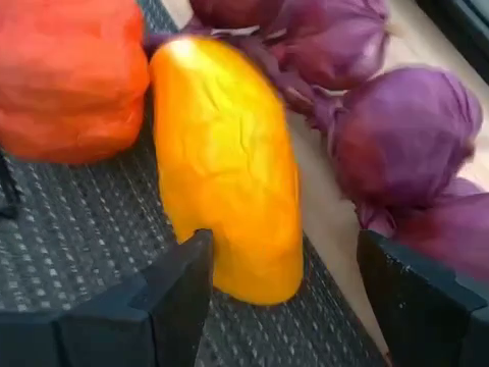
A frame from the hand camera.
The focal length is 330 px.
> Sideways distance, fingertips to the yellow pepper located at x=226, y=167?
Left by 22mm.
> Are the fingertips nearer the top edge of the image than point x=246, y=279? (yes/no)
Yes.
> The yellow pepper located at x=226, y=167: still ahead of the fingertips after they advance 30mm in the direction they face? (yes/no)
No.
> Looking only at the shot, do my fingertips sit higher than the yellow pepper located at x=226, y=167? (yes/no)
No.
